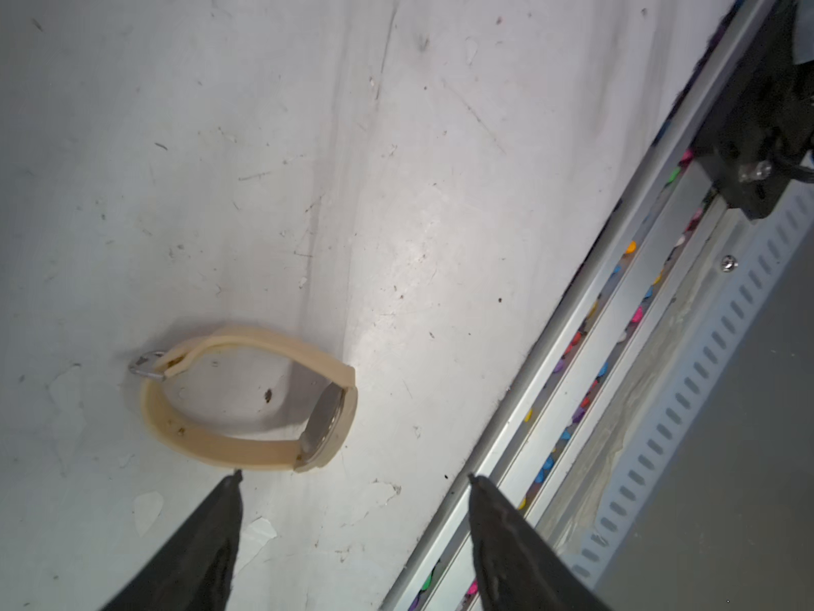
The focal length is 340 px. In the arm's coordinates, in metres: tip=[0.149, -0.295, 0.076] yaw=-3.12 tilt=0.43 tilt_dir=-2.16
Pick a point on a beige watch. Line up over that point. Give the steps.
Beige watch: pixel (233, 448)
Where the gripper would land: (340, 443)
Error right in the picture ≈ -0.038 m
Error up in the picture ≈ -0.009 m
Picture right, in the arm's axes = (cos(yaw), sin(yaw)) = (cos(-3.12), sin(-3.12)) = (-1.000, -0.022)
Picture up, in the arm's axes = (-sin(yaw), cos(yaw)) = (0.022, -1.000)
Move = error right * picture right + error up * picture up = -0.038 * (-1.000, -0.022) + (-0.009) * (0.022, -1.000) = (0.038, 0.010) m
Target = tip + move = (0.149, -0.295) + (0.038, 0.010) = (0.187, -0.285) m
Distance to move = sqrt(0.038^2 + 0.010^2) = 0.039 m
Already lined up (within 0.02 m)? 0.039 >= 0.02, so no
